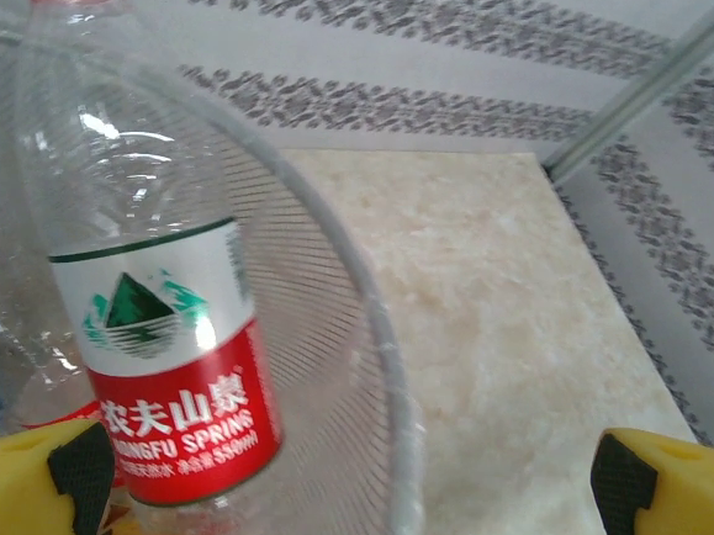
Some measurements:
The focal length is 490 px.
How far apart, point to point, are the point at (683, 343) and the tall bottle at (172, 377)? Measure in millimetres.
My estimate is 785 millimetres.

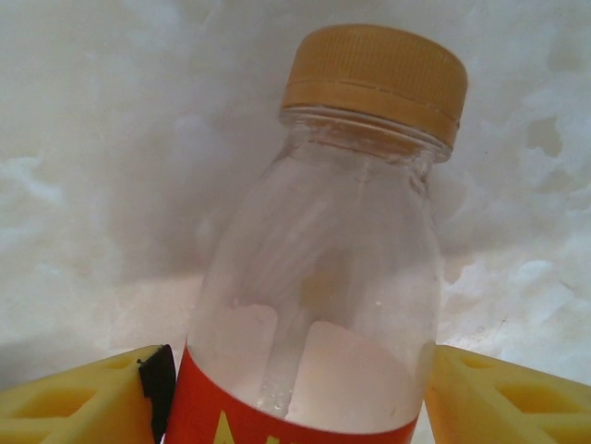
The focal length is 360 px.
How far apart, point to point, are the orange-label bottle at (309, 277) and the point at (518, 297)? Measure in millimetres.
My estimate is 96 millimetres.

